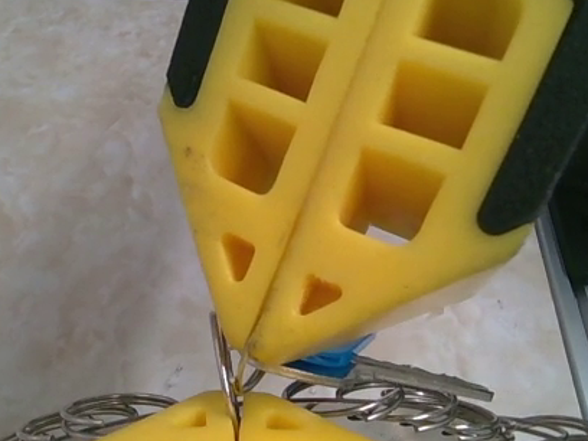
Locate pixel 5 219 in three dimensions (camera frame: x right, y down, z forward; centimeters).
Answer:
(-20.4, 0.0, 38.0)

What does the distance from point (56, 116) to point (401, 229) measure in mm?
446

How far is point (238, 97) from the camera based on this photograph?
7.5 centimetres

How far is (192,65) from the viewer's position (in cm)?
7.7

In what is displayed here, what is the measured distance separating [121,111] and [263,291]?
429 millimetres

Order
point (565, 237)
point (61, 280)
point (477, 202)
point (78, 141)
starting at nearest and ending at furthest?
point (477, 202), point (61, 280), point (565, 237), point (78, 141)

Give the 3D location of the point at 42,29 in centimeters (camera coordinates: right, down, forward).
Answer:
(-25.9, -19.7, 55.7)

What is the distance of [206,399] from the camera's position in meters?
0.086

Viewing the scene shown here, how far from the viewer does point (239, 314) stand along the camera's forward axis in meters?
0.077

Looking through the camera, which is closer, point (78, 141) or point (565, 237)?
point (565, 237)

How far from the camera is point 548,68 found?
0.064m

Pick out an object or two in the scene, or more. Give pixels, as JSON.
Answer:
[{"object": "blue-tagged key", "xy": [417, 376]}, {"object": "keyring", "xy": [71, 421]}]

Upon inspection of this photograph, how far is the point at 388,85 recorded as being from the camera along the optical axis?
6.9 cm

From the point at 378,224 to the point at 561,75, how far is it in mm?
31

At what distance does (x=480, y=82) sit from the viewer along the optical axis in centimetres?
6.6

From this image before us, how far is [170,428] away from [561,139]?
2.36 inches

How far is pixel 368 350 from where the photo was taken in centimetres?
32.7

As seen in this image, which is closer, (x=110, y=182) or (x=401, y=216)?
(x=401, y=216)
